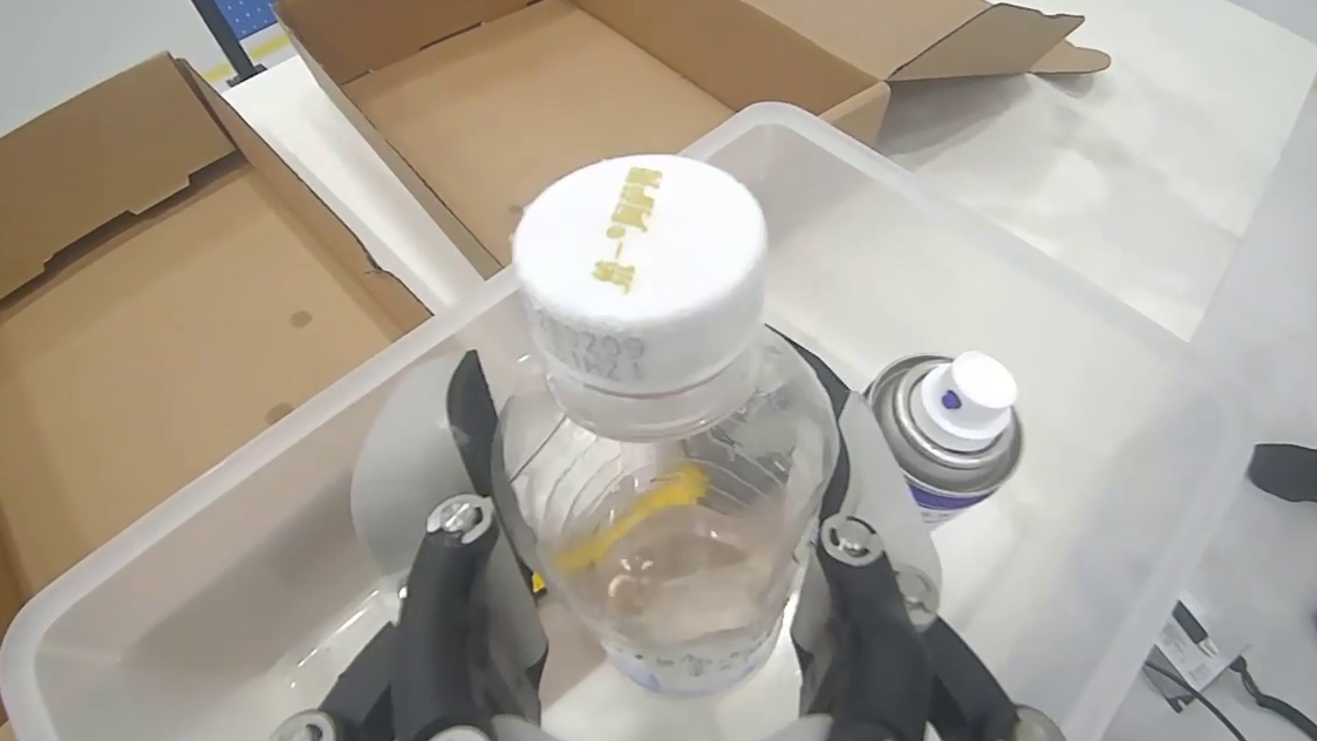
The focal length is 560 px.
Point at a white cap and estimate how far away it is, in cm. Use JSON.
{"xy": [960, 403], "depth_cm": 13.2}
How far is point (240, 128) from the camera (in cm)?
29.2
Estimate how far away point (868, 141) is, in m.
0.301
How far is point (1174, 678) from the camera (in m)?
0.769
